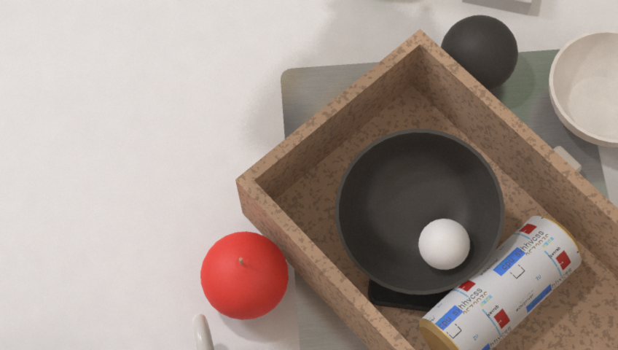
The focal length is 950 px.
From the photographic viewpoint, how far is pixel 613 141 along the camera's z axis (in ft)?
2.544

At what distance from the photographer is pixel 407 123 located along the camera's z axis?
0.828 metres

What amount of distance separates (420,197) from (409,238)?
0.034 meters

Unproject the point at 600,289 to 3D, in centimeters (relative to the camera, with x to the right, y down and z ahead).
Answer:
(23.6, 9.3, 76.9)

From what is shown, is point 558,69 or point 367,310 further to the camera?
point 558,69

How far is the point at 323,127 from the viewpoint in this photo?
2.482 feet

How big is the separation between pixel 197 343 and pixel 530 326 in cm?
26.7

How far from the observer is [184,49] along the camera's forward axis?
0.864 meters

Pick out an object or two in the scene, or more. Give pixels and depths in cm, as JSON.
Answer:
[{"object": "can", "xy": [503, 288], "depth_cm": 71.5}, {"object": "bowl", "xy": [412, 199], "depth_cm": 77.2}, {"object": "ball", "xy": [444, 243], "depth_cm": 72.5}]

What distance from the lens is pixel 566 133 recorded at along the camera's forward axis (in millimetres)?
826

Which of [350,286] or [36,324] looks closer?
[350,286]

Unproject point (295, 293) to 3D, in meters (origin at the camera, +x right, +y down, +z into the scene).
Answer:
(-0.011, 0.097, 0.775)

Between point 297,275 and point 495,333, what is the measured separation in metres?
0.168

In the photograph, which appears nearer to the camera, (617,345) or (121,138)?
(617,345)

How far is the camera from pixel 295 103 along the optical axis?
840 mm

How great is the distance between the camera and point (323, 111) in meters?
0.753

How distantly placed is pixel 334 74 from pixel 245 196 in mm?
168

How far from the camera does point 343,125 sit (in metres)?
0.789
